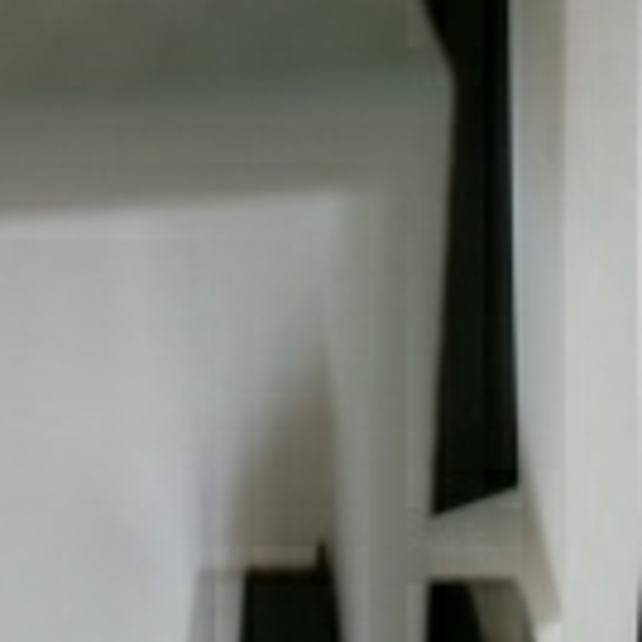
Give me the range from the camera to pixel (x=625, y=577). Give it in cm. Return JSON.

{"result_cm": 19.2}

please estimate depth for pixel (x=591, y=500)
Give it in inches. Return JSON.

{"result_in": 7.2}

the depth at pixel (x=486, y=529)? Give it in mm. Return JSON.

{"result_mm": 211}

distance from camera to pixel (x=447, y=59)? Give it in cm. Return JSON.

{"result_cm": 17.6}

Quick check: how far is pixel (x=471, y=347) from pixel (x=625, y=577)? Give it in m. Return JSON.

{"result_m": 0.048}

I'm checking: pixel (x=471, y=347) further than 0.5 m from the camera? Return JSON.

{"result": false}

